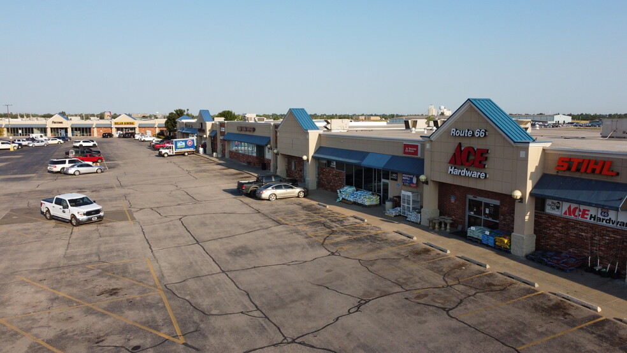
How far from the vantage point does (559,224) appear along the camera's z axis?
19.0 metres

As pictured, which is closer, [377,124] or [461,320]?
[461,320]

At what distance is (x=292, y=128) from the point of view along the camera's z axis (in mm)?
40812

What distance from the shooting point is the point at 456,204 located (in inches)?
963

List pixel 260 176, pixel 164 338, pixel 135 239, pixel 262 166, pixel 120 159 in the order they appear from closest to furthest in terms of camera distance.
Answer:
pixel 164 338
pixel 135 239
pixel 260 176
pixel 262 166
pixel 120 159

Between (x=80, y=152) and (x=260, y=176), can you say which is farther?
(x=80, y=152)

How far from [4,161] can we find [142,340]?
6139cm

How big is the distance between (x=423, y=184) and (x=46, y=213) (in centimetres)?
2420

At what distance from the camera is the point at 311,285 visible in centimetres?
1688

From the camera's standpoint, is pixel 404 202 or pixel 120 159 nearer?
pixel 404 202

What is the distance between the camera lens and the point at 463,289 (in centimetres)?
1633

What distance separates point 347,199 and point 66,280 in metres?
19.7

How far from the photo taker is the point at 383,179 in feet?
101

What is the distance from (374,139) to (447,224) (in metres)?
9.13

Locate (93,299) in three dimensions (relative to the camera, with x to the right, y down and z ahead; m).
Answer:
(-8.07, 4.53, 15.66)

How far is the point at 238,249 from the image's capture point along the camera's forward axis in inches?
844

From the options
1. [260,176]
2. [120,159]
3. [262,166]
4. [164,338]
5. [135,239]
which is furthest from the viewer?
[120,159]

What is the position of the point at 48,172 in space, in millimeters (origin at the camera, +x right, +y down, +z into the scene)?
(-30632, -479, 49281)

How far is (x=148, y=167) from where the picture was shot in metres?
53.8

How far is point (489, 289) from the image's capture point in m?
16.3

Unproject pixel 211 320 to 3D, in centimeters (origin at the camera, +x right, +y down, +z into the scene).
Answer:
(-336, 474, 1400)

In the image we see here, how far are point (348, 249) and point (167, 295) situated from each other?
902 cm

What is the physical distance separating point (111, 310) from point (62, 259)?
7.23m
